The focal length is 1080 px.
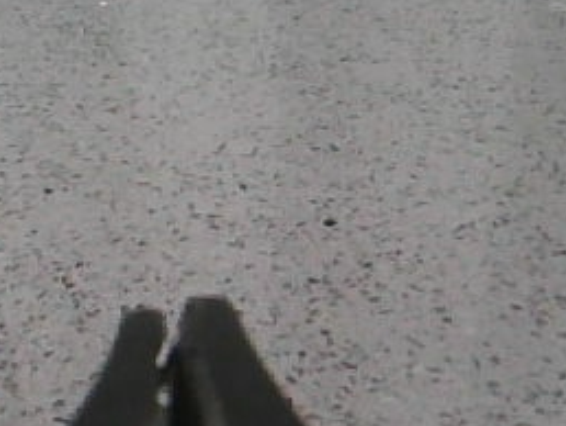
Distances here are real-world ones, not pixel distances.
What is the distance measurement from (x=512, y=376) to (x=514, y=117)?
11.6 centimetres

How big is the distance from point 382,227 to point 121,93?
0.102 meters

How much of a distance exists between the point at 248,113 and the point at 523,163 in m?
0.080

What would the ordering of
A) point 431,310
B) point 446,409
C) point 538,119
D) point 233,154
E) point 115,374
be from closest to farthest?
point 115,374 < point 446,409 < point 431,310 < point 233,154 < point 538,119

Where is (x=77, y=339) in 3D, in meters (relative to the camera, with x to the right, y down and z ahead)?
(-0.045, 0.028, 0.238)

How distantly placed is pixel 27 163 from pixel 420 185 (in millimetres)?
108

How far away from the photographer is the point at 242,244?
0.270 meters

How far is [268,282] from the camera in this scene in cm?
25.8

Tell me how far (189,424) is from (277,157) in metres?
0.217

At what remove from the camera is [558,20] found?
15.52 inches

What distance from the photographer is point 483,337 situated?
247 mm

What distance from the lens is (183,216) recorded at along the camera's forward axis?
28.0cm

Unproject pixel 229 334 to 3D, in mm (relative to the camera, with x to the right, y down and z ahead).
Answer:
(-5, 12, 107)

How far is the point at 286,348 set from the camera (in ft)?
0.788

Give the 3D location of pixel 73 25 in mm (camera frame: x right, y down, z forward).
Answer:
(-75, -67, 377)

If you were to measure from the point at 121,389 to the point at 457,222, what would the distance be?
198 millimetres

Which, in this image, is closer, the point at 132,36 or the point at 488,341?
the point at 488,341

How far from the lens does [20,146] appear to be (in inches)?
12.01

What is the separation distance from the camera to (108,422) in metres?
0.089

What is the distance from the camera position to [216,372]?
3.86 inches

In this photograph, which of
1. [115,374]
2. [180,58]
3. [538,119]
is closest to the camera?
[115,374]

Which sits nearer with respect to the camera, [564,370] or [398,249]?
[564,370]

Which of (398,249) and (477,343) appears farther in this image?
(398,249)
